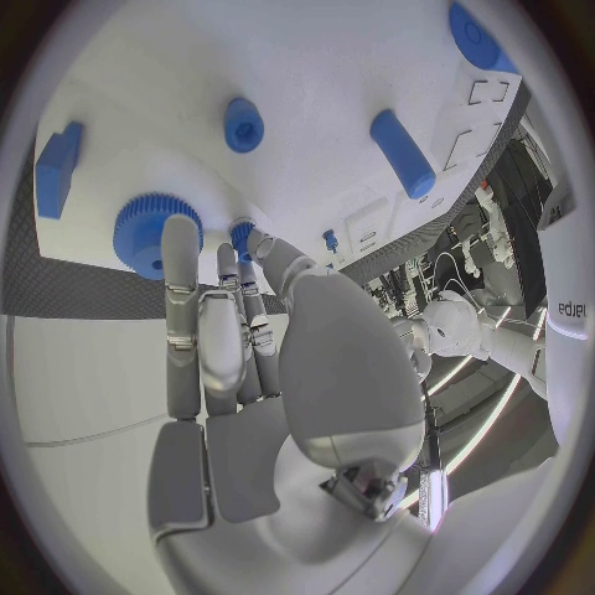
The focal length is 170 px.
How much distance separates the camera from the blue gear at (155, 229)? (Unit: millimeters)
73 millimeters, roughly.
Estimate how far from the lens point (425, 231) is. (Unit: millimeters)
Roughly 322 millimeters from the viewpoint.
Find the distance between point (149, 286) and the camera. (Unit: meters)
Close to 0.155 meters.
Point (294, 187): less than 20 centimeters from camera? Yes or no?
yes
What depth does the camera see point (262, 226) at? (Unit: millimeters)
Somewhere near 135 millimeters.
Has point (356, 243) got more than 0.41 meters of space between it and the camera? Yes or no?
no
